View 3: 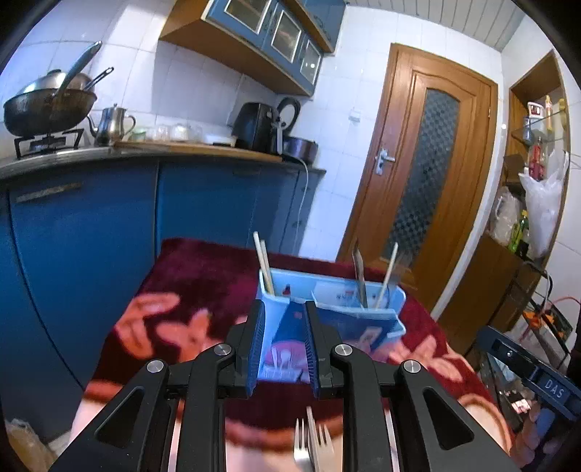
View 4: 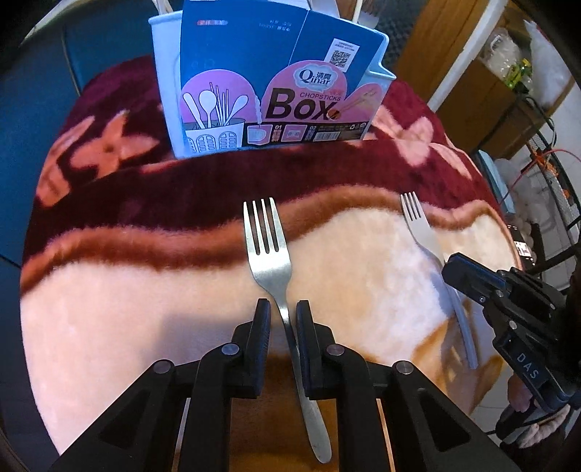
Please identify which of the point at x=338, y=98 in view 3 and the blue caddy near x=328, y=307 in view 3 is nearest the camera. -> blue caddy near x=328, y=307 in view 3
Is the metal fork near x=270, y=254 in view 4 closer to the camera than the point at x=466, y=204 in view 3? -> Yes.
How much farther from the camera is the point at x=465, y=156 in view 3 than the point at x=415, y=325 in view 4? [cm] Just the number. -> 89.9
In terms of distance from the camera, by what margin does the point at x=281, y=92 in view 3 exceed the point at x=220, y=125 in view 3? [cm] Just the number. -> 22.1
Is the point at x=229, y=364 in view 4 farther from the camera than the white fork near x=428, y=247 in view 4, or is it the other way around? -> white fork near x=428, y=247 in view 4
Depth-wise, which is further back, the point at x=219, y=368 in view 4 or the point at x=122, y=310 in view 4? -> point at x=122, y=310 in view 4
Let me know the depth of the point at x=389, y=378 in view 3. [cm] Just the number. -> 6.6
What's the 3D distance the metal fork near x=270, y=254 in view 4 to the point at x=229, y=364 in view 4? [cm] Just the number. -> 7.2
